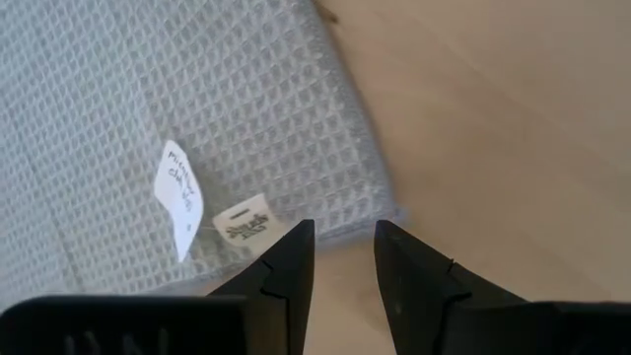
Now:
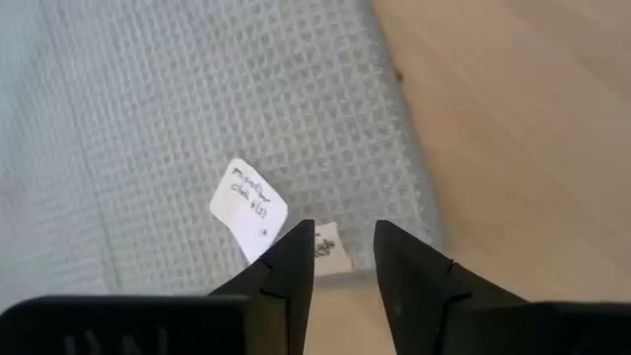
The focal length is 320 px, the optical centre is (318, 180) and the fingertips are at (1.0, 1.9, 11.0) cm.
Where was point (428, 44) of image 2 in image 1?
out of view
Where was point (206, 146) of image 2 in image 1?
[141, 130]
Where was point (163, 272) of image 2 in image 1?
[120, 273]
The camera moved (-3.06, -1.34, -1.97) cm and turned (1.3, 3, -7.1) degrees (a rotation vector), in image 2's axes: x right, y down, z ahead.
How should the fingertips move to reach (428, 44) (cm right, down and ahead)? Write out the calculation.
Match in image 1: out of view, so can't triangulate
Depth by eye ≈ 13.7 cm
Right of the camera = (x − centre x) × depth / focal length = (428 − 318) × 13.7 / 320 = 4.7 cm
Down from the camera = (y − centre y) × depth / focal length = (44 − 180) × 13.7 / 320 = -5.8 cm
Offset = (right, down, depth) − fingertips = (4.7, -5.8, 13.7) − (1.0, 1.9, 11.0) = (3.7, -7.7, 2.7) cm
Between the fingers? no
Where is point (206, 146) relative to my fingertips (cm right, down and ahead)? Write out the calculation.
Match in image 1: (141, 130)
Lens distortion: small
With the camera's turn undone = (141, 130) rotated by (-1.3, -3, 7.1) degrees = (127, 113)
Disparity in x = 127 − 206 = -79 px
Pixels from centre = 127 − 318 = -191 px
Depth = (focal length × move right − pixels from centre × move ahead) / disparity = (320 × (-3.06) − (-191) × (-1.97)) / (-79) = (-979.2 − 376.27) / (-79) = -1355.47 / (-79) = 17.2 cm
Right of the camera = (x − centre x) × depth / focal length = (206 − 318) × 17.2 / 320 = -6.0 cm
Down from the camera = (y − centre y) × depth / focal length = (146 − 180) × 17.2 / 320 = -1.8 cm
Offset = (right, down, depth) − fingertips = (-6.0, -1.8, 17.2) − (1.0, 1.9, 11.0) = (-7.0, -3.7, 6.2) cm
Between the fingers? no
